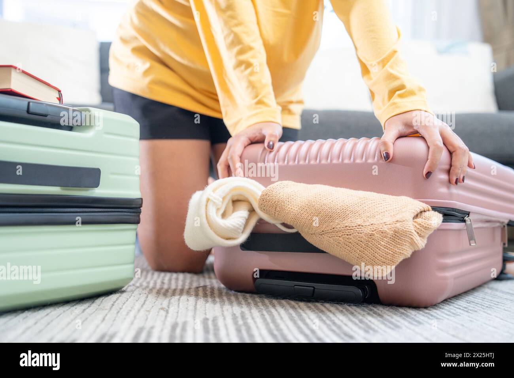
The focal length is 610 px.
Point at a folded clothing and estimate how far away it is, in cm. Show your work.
Pixel: (352, 221)
Edges: (258, 201), (426, 236)
Size in pixels = √((426 − 258)² + (236 − 201)²) = 172 px
True size ≈ 26.2 cm
Depth = focal length × true size / size in pixels = 610 × 26.2 / 172 = 92.9 cm
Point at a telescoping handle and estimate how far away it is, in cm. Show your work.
Pixel: (310, 290)
Edges: (254, 284), (365, 295)
Size in pixels = √((365 − 254)² + (295 − 284)²) = 112 px
True size ≈ 18.6 cm
Depth = focal length × true size / size in pixels = 610 × 18.6 / 112 = 101.3 cm
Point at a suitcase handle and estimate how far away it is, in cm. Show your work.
Pixel: (315, 287)
Edges: (253, 280), (376, 292)
Size in pixels = √((376 − 253)² + (292 − 280)²) = 124 px
True size ≈ 20.7 cm
Depth = focal length × true size / size in pixels = 610 × 20.7 / 124 = 101.8 cm
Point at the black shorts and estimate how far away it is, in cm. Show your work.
Pixel: (176, 120)
Edges: (114, 108), (296, 138)
Size in pixels = √((296 − 114)² + (138 − 108)²) = 184 px
True size ≈ 43.2 cm
Depth = focal length × true size / size in pixels = 610 × 43.2 / 184 = 143.2 cm
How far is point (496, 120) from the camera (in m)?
1.85
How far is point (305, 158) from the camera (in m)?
1.04
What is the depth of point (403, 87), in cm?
108.4
